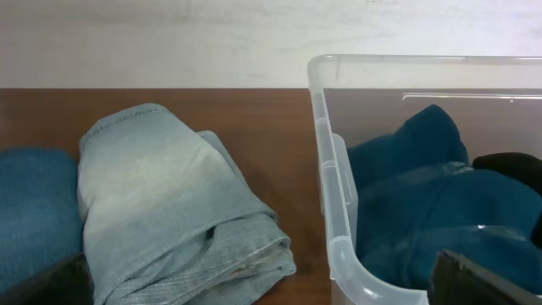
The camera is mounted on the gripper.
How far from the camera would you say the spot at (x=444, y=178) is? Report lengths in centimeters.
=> 27.1 cm.
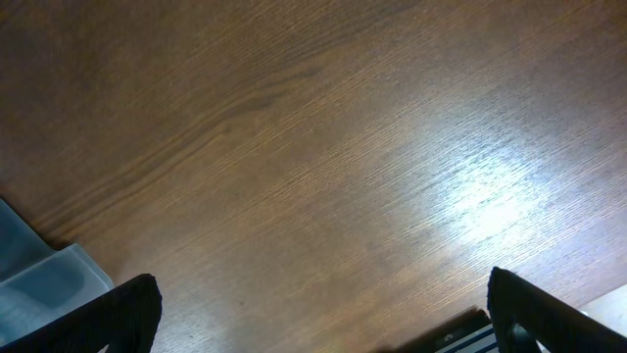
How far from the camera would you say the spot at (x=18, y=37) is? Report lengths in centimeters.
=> 27.0 cm.
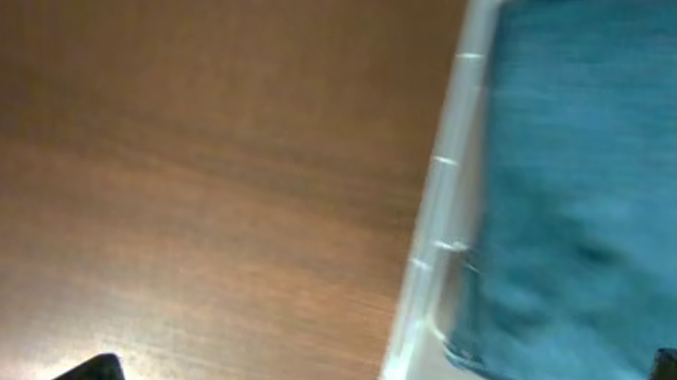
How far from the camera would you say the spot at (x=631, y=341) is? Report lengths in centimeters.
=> 23.6 cm.
